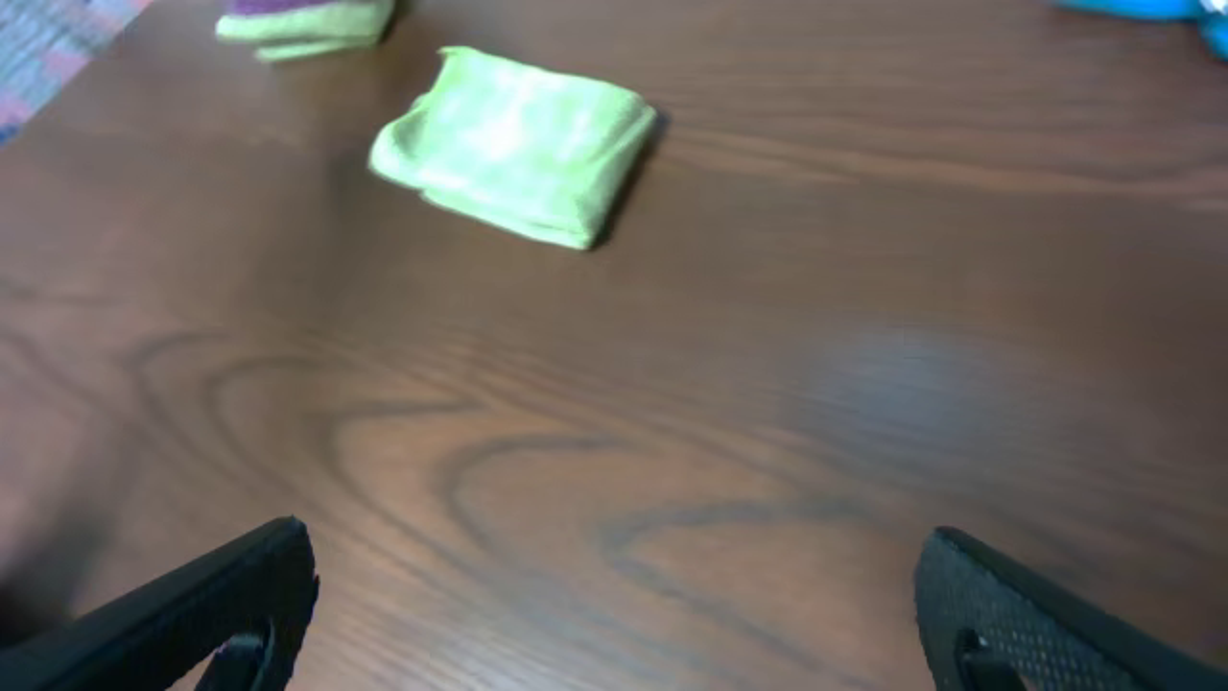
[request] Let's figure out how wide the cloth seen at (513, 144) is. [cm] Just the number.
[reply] 10.5
